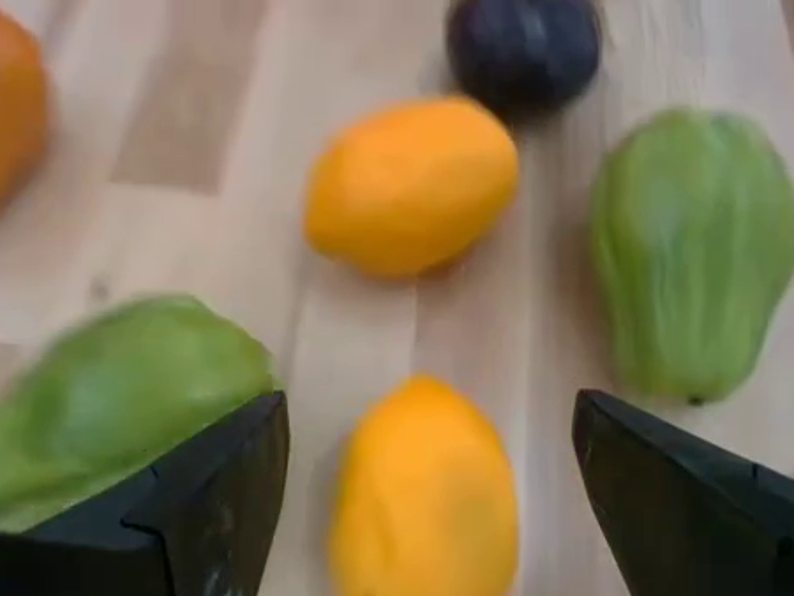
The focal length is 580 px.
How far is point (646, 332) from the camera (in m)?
0.192
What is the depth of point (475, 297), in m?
0.226
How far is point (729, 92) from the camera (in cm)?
27.6
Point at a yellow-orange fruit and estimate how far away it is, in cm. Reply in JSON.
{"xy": [424, 512], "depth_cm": 14.7}
